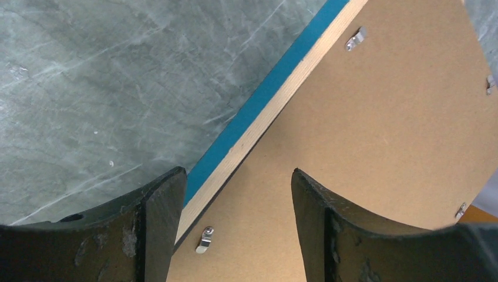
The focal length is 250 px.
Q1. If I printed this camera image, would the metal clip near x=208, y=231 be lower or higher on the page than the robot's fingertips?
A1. Lower

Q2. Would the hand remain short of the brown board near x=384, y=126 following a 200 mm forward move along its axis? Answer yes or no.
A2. No

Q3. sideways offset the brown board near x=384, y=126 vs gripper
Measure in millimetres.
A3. Right 132 mm

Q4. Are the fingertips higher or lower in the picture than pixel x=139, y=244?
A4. Higher

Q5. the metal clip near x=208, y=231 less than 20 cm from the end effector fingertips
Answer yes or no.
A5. Yes

